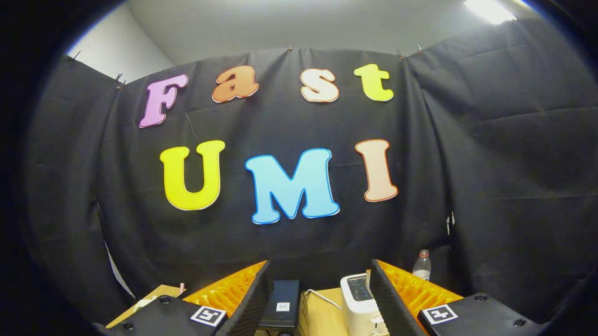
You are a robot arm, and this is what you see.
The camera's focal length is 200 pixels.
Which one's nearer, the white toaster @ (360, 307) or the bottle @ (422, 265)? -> Should be the white toaster.
